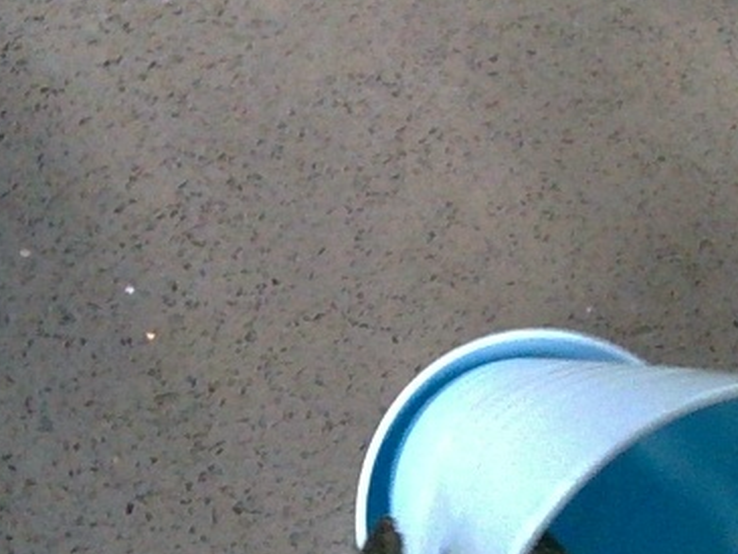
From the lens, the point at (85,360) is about 23.6 centimeters away.
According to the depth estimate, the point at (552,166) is 28.4 centimeters from the camera.
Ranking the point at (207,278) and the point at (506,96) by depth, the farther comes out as the point at (506,96).
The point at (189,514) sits 22.2 centimeters from the camera.
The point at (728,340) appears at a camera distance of 26.5 centimeters.
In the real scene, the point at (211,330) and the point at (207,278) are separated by 1.7 centimeters, point to point.
